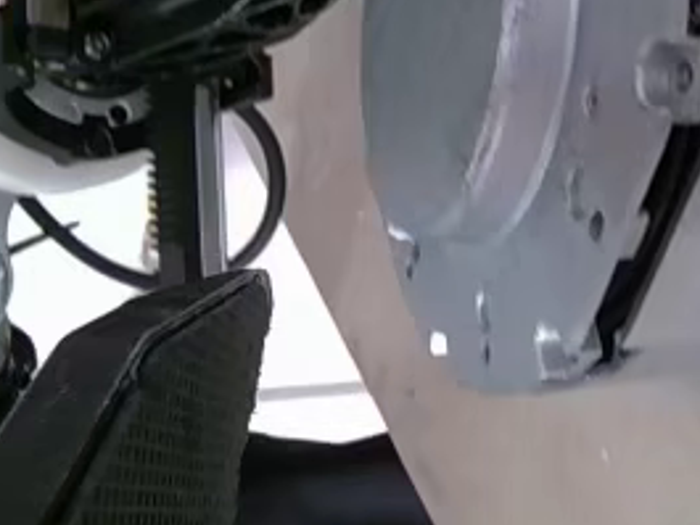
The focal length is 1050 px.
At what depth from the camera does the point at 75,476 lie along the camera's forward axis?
0.07 meters

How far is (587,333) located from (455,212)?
0.02 m

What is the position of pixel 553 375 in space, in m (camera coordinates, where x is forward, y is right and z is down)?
(0.106, 0.021, 0.012)

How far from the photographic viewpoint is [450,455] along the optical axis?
23.1 centimetres

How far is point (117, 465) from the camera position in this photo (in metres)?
0.07

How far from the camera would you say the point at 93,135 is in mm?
213

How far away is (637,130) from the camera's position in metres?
0.09

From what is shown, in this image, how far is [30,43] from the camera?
179 mm

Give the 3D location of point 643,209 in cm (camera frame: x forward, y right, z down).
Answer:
(9.4, 2.7, -0.5)

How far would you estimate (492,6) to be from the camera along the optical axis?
10.2 centimetres

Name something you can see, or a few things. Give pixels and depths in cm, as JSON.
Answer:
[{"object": "flat silver lid", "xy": [521, 3], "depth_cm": 9.7}]

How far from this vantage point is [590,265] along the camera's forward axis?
0.324 feet
